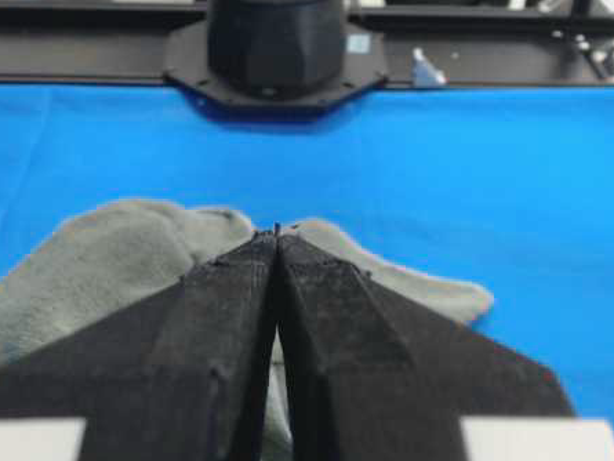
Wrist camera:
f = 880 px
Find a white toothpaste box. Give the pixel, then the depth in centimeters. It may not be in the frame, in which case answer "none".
none
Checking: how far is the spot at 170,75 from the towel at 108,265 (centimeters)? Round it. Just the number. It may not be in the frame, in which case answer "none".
34
